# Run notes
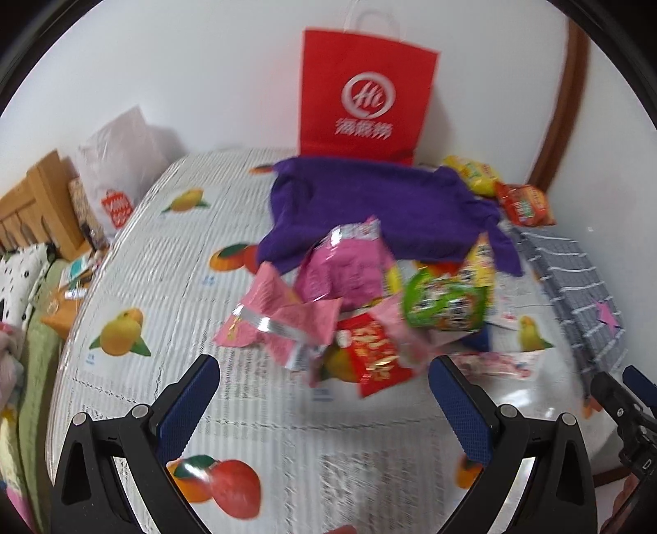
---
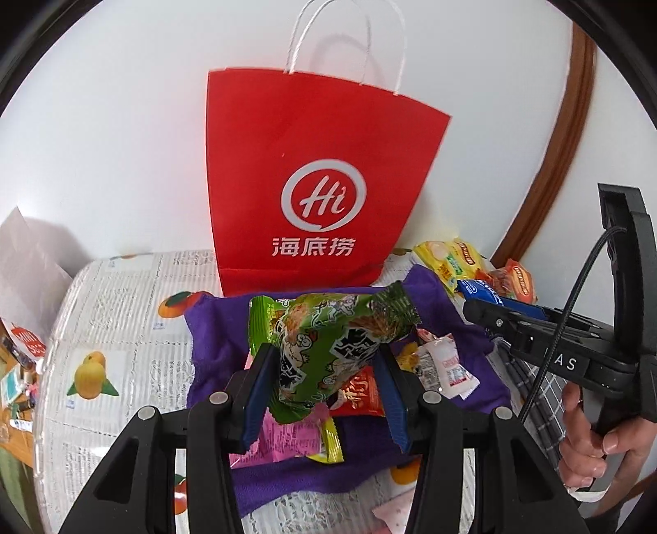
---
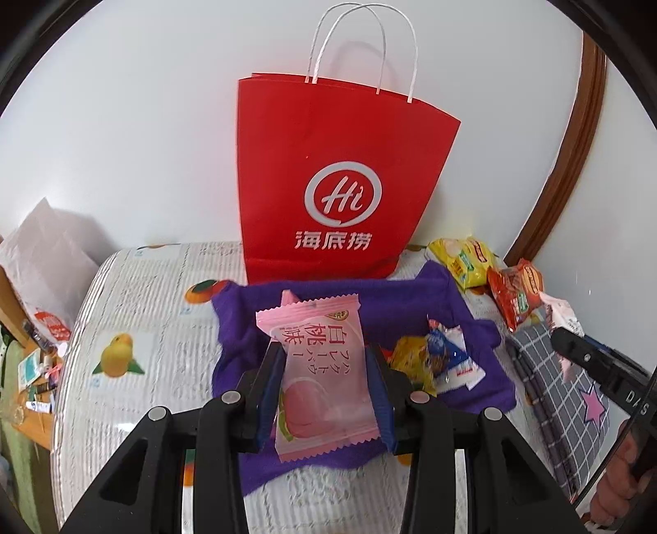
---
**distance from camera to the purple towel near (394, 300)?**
Around 36 cm

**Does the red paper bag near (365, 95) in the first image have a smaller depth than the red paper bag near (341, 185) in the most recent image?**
No

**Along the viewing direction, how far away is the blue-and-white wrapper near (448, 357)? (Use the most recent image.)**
Around 28 cm

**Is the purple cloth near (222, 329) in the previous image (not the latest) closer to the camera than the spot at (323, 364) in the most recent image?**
No

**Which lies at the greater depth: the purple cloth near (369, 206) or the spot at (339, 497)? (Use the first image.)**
The purple cloth near (369, 206)

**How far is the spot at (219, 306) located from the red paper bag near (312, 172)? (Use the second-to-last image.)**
Around 18 cm

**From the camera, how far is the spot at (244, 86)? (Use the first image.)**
Around 39 cm

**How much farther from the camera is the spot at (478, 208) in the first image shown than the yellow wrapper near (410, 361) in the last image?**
11 cm

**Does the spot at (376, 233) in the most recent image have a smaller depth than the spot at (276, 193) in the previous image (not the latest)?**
No

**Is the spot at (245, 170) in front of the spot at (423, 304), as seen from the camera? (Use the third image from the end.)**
No

